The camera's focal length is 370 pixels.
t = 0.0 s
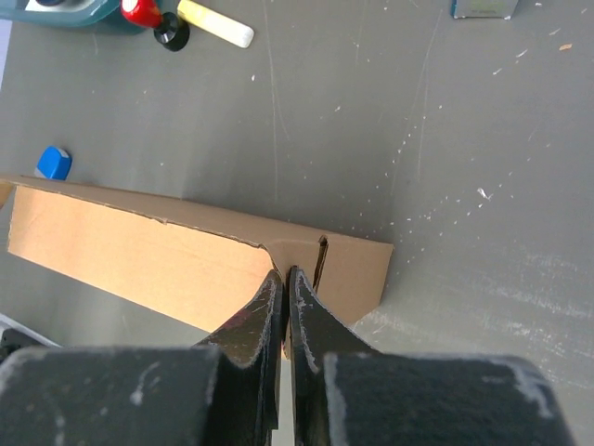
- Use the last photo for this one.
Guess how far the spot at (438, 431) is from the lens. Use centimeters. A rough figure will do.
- Its depth is about 3 centimeters.
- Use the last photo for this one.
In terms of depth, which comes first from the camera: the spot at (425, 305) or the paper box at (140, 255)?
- The paper box at (140, 255) is the nearer one.
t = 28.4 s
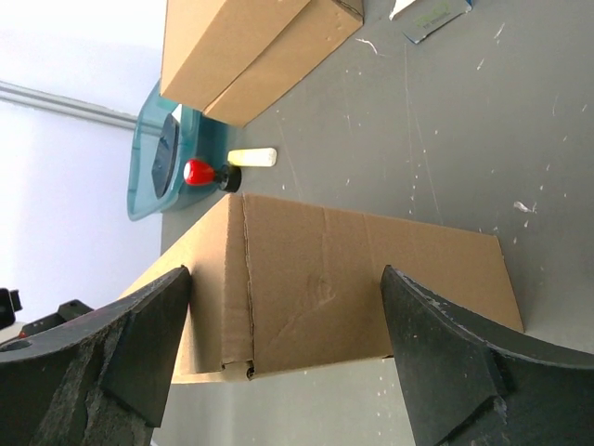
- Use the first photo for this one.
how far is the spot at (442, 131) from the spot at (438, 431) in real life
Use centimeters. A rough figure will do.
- Straight line: 34 centimeters.
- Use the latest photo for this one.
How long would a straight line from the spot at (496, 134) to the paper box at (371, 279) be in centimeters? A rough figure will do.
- approx 16 centimeters
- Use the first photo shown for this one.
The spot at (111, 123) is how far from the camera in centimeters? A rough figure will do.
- That's 51 centimeters.
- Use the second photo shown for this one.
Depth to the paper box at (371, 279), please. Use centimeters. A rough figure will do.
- 15 centimeters from the camera.
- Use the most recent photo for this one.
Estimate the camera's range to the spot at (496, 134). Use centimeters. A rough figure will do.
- Around 24 centimeters.
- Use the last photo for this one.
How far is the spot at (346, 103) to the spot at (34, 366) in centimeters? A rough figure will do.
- That's roughly 35 centimeters.
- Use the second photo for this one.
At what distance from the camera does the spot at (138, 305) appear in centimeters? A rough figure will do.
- That's 10 centimeters.
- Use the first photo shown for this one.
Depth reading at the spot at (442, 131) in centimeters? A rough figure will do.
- 33 centimeters.
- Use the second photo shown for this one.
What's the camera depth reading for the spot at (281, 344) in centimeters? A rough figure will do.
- About 12 centimeters from the camera.
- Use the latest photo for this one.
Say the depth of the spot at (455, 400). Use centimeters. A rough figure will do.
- About 8 centimeters.
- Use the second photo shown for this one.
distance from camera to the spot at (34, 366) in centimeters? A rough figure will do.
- It's 6 centimeters away.
